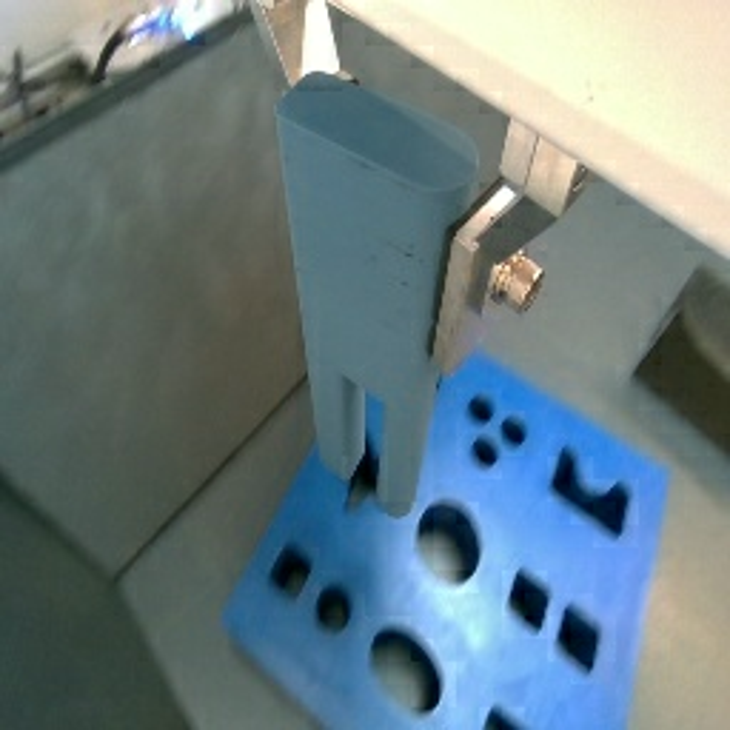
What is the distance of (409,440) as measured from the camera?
0.187m

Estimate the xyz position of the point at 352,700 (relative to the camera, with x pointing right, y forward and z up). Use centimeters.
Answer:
(-0.2, 25.8, -14.5)

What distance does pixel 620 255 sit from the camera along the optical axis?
1.555 ft

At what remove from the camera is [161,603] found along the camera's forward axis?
1.068ft

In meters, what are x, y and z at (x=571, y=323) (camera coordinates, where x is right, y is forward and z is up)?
(0.211, 0.436, 0.033)

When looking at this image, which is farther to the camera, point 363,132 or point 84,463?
point 84,463

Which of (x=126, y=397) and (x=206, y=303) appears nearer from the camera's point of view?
(x=126, y=397)

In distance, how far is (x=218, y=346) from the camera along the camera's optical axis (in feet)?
1.171

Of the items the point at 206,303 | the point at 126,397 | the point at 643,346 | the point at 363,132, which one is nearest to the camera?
the point at 363,132

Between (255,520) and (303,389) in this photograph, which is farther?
(303,389)

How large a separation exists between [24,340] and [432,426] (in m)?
0.281

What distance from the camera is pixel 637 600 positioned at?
0.924ft

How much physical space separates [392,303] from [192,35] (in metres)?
0.309

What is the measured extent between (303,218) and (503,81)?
0.262ft

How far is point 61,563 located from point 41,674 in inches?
3.00

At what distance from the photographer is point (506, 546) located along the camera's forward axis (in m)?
0.296

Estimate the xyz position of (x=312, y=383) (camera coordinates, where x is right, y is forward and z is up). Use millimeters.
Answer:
(-19, 196, -5)

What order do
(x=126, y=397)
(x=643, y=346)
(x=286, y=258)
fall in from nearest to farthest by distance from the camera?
1. (x=126, y=397)
2. (x=286, y=258)
3. (x=643, y=346)

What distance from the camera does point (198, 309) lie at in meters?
0.346

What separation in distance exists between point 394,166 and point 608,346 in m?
0.391

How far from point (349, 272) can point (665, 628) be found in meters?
0.331

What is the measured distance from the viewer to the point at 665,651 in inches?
12.43

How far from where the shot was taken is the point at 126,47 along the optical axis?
550 millimetres
